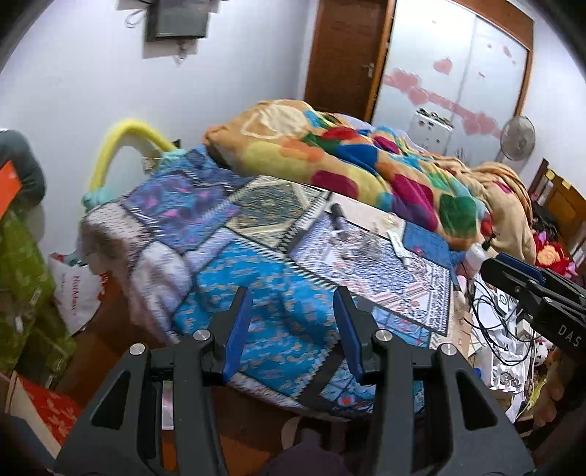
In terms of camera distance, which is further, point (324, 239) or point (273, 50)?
point (273, 50)

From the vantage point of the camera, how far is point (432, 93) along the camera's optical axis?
1.479m

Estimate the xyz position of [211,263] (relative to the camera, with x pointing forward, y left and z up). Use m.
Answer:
(0.366, 0.140, -0.046)

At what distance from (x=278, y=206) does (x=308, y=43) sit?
2820 mm

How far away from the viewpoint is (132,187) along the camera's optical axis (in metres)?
1.003

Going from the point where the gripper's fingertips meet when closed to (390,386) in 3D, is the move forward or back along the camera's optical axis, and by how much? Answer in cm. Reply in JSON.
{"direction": "back", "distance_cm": 7.7}

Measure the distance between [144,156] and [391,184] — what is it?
1.232m

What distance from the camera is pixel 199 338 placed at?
2.92 inches

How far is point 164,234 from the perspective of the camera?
1.212ft

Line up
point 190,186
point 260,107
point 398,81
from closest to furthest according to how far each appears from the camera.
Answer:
1. point 190,186
2. point 260,107
3. point 398,81

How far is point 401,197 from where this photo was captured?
569 mm

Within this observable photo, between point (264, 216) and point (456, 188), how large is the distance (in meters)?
0.583

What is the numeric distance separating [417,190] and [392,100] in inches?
67.65

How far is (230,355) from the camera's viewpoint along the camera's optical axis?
0.245 ft

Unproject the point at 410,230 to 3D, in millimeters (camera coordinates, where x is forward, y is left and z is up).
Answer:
(491, -282, 14)

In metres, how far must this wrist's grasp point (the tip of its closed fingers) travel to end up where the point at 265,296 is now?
0.224

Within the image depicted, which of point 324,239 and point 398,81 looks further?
point 398,81

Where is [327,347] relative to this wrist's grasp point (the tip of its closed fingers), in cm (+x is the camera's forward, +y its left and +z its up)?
(19.2, -5.5, -14.1)

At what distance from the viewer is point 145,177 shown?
1.071 meters

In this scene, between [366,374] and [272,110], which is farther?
[272,110]

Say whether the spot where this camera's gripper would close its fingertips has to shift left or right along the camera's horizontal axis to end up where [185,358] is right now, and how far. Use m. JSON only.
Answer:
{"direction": "left", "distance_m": 0.038}

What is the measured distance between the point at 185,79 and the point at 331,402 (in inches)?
62.72

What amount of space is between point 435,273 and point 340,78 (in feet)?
8.976

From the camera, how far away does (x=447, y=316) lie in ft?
1.070

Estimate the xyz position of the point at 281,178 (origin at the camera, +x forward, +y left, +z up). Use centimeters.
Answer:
(62.4, 3.3, 16.5)

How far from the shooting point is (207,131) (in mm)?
719

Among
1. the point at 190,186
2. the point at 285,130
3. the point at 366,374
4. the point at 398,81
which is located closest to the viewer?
the point at 366,374
